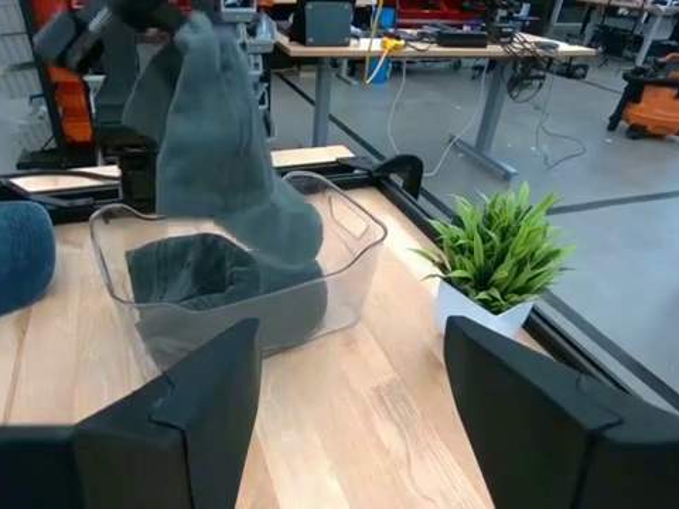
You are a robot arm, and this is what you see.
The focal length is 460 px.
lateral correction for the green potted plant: Right
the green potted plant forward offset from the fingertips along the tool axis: 26.6 cm
